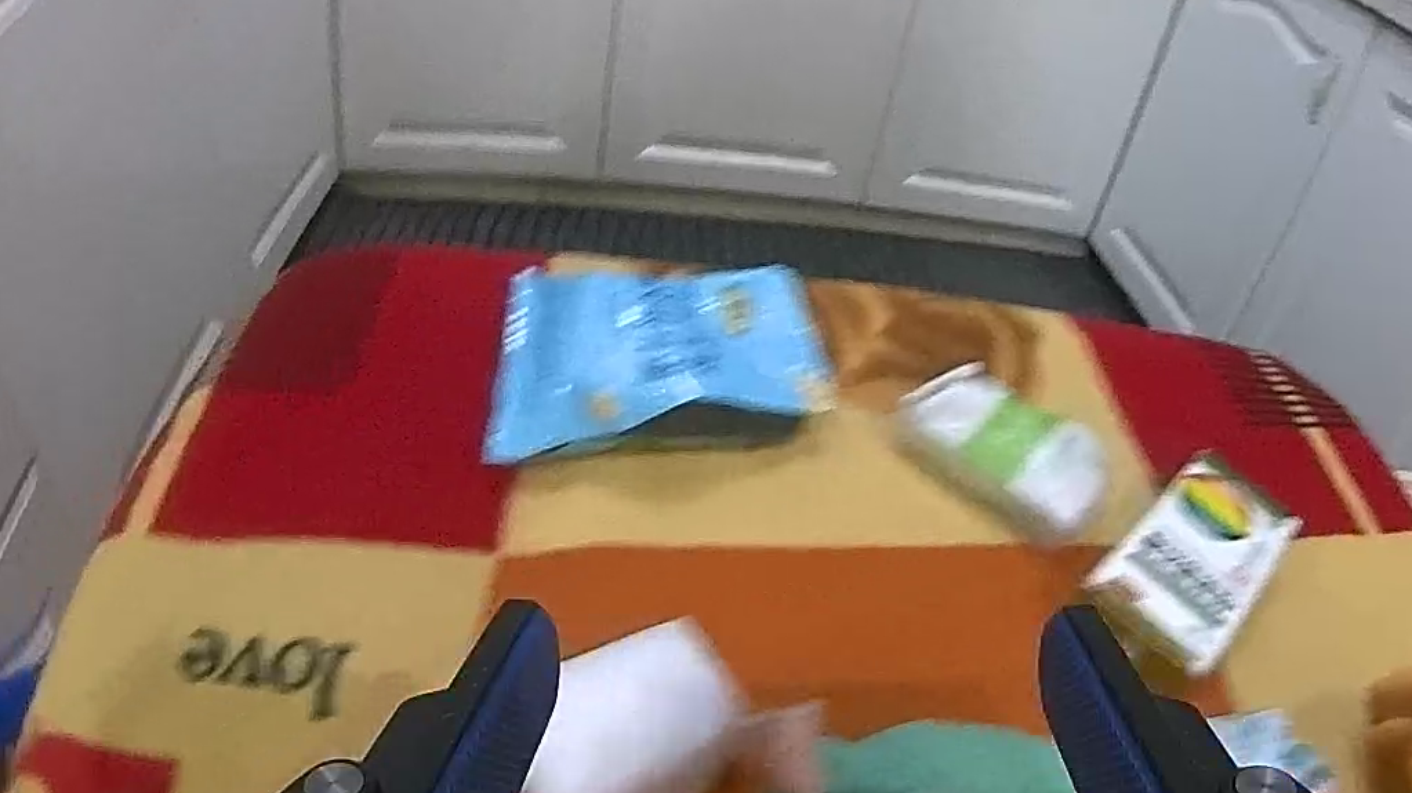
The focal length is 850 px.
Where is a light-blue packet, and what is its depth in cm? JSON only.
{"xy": [652, 360], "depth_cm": 27.9}
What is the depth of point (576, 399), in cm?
27.5
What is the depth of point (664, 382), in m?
0.276
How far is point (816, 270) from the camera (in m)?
1.385
